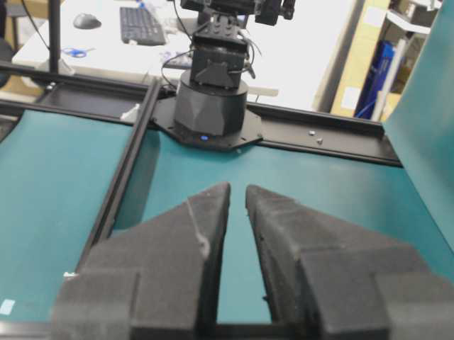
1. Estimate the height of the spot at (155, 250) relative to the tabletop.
approx. 332 mm
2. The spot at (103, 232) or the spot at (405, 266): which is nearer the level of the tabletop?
the spot at (103, 232)
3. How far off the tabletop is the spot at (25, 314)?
approx. 0 mm
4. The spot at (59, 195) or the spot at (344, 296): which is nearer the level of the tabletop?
the spot at (59, 195)
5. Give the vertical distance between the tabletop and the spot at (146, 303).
approx. 334 mm
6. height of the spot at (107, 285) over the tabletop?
approx. 333 mm
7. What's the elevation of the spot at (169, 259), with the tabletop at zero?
approx. 333 mm
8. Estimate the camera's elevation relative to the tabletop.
approx. 381 mm
